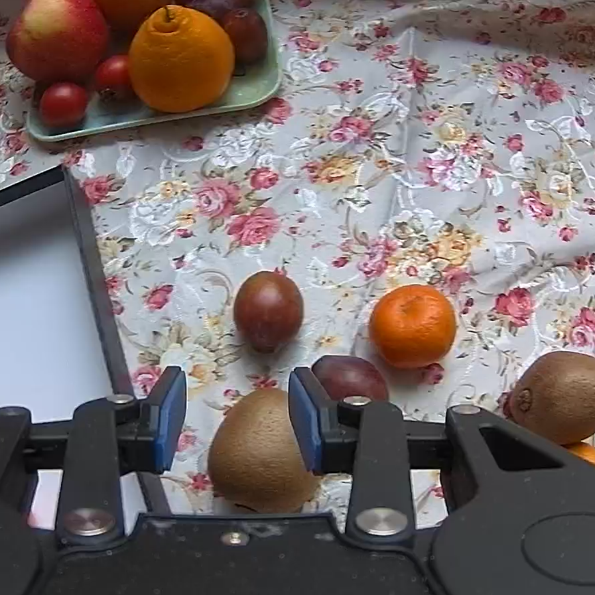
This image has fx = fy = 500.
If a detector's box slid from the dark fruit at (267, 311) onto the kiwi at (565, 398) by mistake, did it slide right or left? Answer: right
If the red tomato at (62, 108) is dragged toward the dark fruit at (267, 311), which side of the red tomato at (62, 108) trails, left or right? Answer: left
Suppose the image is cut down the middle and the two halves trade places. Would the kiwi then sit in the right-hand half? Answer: no
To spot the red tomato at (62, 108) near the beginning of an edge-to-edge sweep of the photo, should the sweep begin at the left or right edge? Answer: left
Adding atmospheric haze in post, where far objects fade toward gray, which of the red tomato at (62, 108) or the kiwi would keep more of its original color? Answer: the kiwi
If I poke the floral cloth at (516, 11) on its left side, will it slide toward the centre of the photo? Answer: no
